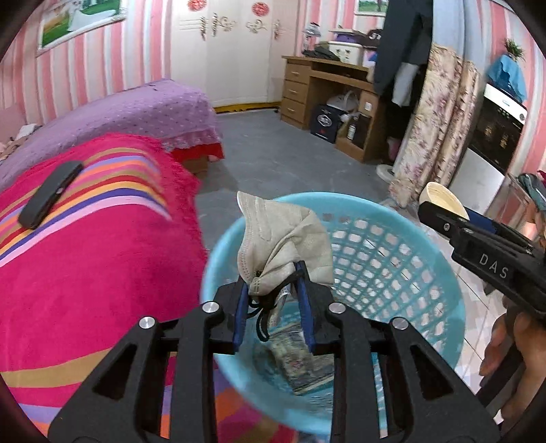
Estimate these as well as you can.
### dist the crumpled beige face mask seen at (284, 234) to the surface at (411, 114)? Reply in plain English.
Straight-line distance, the crumpled beige face mask seen at (284, 234) to the surface at (411, 114): 1.610 m.

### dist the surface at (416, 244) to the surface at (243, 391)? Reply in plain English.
Straight-line distance, the surface at (416, 244) to the surface at (243, 391): 0.235 m.

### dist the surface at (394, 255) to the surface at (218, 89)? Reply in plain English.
Straight-line distance, the surface at (394, 255) to the surface at (218, 89): 2.481 m.

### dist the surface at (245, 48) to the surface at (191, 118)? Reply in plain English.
Straight-line distance, the surface at (245, 48) to the surface at (191, 118): 1.789 m.

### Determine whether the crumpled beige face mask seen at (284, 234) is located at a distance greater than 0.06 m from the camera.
yes

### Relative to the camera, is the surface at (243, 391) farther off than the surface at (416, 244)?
no

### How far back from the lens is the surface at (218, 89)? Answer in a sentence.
From the lens, the surface at (218, 89) is about 2.043 m away.

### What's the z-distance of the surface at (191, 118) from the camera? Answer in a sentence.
The photo places the surface at (191, 118) at a depth of 0.867 m.

